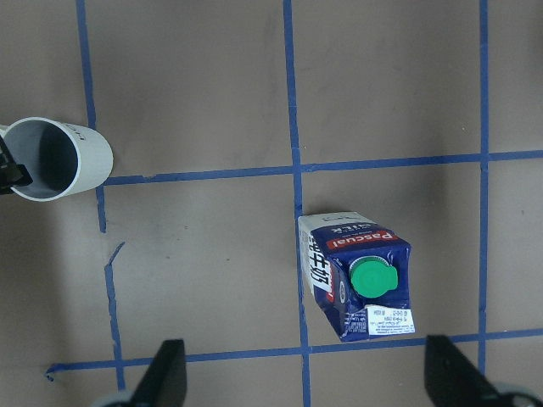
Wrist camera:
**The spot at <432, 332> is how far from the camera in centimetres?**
52.7 cm

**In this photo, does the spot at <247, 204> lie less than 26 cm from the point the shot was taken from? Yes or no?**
No

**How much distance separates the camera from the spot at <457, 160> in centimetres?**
49.8 cm

